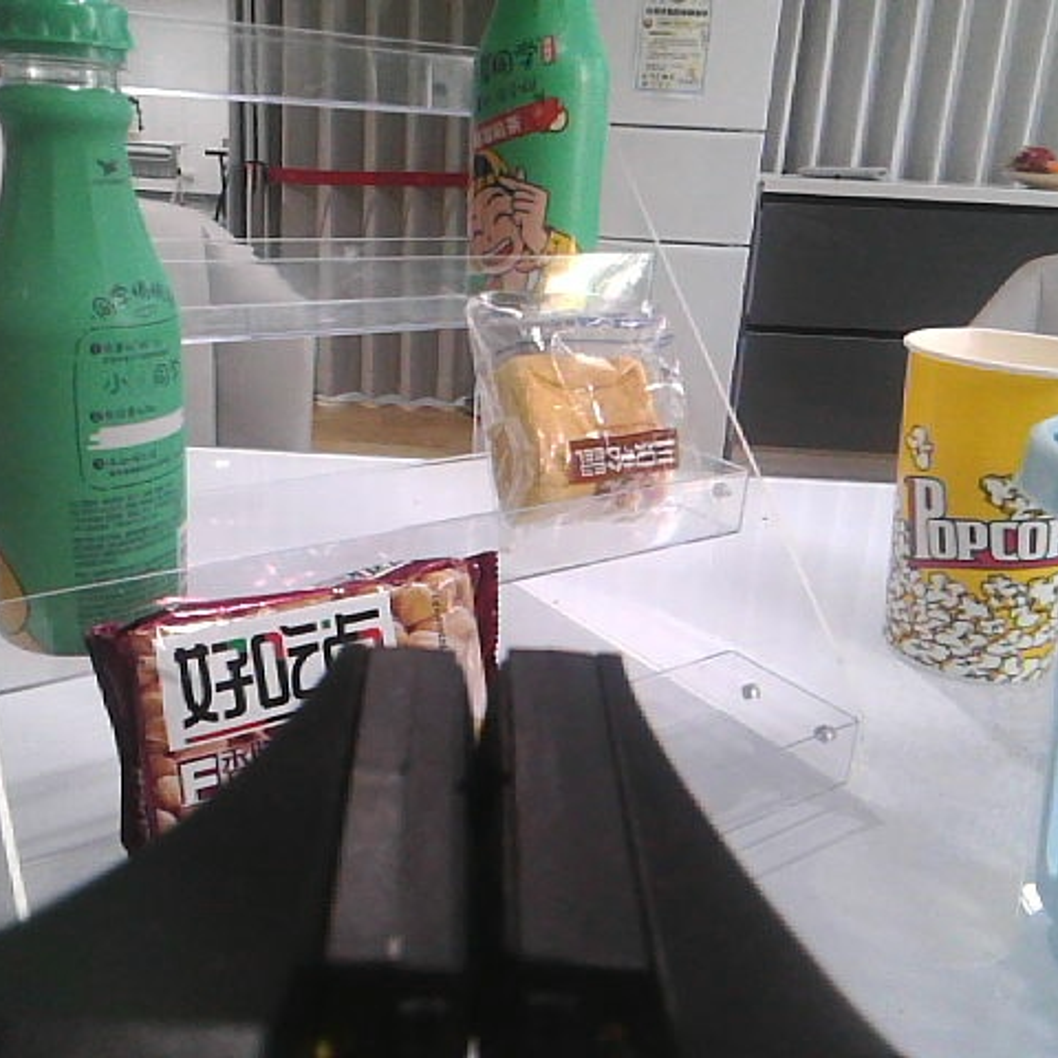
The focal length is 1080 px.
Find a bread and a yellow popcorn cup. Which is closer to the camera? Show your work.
Bread: pixel (580, 419), depth ≈ 47.4 cm
Yellow popcorn cup: pixel (988, 494), depth ≈ 55.4 cm
Comparison: 47.4 < 55.4
Answer: bread
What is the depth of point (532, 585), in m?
0.692
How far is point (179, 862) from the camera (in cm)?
7.4
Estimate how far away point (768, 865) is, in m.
0.435
